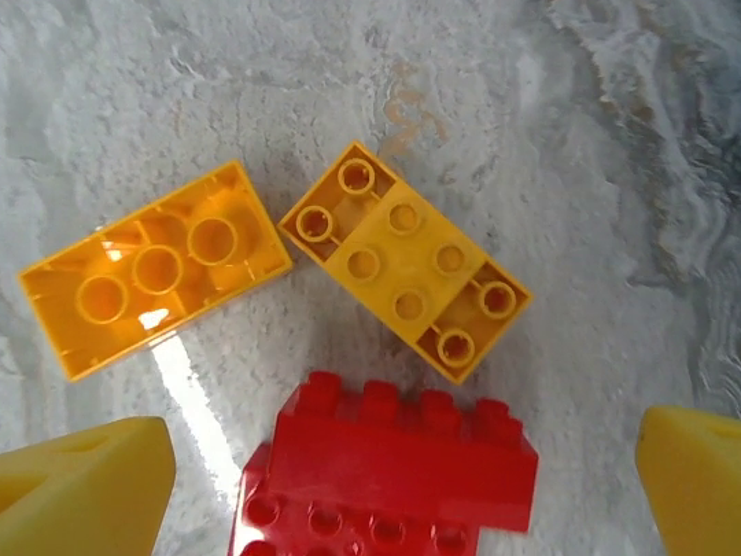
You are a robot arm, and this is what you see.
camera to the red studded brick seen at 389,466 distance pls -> 12.6 centimetres
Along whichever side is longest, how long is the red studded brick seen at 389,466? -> 6.3 centimetres
